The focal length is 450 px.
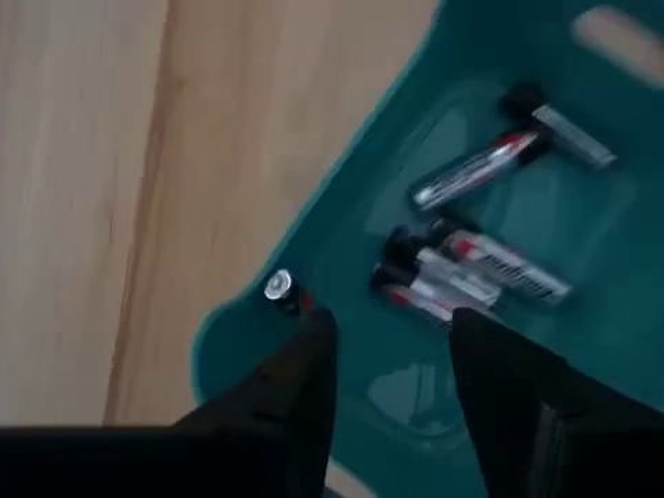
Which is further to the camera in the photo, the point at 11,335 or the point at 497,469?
the point at 11,335

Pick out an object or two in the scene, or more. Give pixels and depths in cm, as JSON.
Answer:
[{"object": "teal tray", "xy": [536, 216], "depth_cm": 16.2}]

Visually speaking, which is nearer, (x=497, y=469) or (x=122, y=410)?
(x=497, y=469)

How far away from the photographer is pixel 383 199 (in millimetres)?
166

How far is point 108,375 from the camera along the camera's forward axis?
0.174 metres

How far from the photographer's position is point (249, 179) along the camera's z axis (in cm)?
17.3

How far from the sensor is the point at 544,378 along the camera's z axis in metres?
0.068

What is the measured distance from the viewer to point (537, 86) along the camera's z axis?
0.153 meters

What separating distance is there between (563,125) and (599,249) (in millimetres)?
47

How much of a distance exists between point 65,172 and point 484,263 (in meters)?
0.163

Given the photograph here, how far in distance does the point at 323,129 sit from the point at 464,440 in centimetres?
12.6

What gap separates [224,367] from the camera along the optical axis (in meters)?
0.120

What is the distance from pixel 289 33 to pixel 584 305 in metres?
0.149

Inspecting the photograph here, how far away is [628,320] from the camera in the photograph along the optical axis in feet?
0.449

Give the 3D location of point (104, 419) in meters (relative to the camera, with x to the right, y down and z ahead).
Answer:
(-0.088, 0.066, 0.174)

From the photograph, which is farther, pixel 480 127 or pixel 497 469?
pixel 480 127

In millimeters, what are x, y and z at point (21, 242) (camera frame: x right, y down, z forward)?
(-122, -2, 178)

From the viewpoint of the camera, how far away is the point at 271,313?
5.62 inches
